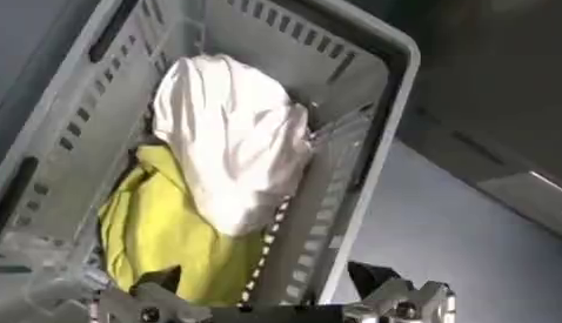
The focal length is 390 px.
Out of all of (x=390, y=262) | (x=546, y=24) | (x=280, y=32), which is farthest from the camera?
(x=390, y=262)

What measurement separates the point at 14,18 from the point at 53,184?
34.8 cm

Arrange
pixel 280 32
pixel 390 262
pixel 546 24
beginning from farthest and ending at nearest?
pixel 390 262
pixel 280 32
pixel 546 24

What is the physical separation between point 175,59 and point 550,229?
65.9cm

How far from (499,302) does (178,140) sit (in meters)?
0.552

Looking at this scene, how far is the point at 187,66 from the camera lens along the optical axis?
0.494 m

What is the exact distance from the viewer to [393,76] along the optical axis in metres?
0.429

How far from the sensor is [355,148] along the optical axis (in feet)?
1.387

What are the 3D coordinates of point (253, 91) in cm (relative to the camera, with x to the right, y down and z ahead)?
(-3.7, -9.1, 50.9)

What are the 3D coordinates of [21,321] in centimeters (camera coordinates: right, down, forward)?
(-24.7, 15.2, 34.2)

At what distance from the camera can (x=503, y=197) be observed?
2.104 ft

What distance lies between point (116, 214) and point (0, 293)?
16.6 centimetres

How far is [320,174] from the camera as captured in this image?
48.2 centimetres

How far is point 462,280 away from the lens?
61.9 cm

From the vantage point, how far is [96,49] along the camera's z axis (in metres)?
0.378

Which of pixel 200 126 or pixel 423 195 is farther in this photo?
pixel 423 195

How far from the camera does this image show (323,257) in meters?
0.367

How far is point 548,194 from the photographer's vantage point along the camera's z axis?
1.876 feet

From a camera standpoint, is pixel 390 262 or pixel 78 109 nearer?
pixel 78 109

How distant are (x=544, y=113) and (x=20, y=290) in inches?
23.43

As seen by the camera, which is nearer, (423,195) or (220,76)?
(220,76)

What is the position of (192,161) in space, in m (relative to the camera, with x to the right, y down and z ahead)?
(-0.110, 0.000, 0.474)

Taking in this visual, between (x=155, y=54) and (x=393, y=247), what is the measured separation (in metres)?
0.445
